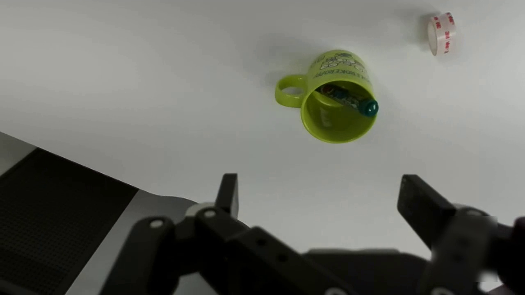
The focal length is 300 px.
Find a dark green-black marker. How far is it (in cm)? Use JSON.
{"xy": [346, 100], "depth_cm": 34.3}
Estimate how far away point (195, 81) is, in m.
0.455
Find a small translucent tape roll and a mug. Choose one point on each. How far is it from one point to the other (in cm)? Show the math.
Small translucent tape roll: at (445, 35), depth ≈ 32.5 cm
Mug: at (340, 69), depth ≈ 33.6 cm
Difference across the image ≈ 11.6 cm
Depth difference = 33.6 − 32.5 = 1.1 cm
Straight-line distance = √(difference across the image² + depth difference²) = √(11.6² + 1.1²) = 11.7 cm
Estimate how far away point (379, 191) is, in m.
0.530
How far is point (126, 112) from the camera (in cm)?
51.4
